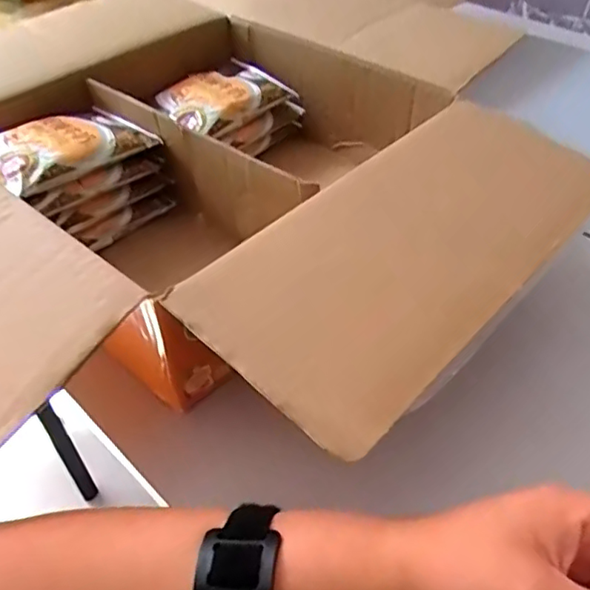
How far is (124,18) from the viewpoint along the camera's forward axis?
0.62 meters

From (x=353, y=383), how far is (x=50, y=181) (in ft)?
0.92

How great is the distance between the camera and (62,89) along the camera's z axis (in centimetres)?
52.2

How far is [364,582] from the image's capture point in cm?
25.7

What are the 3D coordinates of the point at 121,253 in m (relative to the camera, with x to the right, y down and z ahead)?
(-0.151, -0.036, 0.517)

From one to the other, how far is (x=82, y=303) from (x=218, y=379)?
4.42 inches

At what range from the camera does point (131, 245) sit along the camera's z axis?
51.9 centimetres

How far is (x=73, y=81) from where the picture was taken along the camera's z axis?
52.8 centimetres

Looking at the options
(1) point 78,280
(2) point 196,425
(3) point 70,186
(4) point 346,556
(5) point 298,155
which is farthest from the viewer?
(5) point 298,155

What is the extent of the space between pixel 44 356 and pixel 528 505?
0.24 meters

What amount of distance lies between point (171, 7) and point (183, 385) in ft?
1.61

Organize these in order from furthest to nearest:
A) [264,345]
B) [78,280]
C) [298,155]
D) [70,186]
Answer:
[298,155], [70,186], [78,280], [264,345]

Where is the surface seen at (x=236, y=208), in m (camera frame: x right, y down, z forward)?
(-0.045, -0.066, 0.454)

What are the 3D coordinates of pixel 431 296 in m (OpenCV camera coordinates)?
(0.074, 0.001, 0.323)

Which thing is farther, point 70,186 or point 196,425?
point 70,186

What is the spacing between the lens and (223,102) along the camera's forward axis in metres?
0.52

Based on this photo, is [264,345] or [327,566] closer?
[327,566]

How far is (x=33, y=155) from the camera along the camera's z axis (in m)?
0.43

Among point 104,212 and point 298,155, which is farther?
point 298,155

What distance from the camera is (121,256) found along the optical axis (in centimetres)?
51.7

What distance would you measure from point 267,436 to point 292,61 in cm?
33.7

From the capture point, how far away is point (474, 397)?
39.9 cm

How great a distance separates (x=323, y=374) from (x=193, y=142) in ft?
0.81
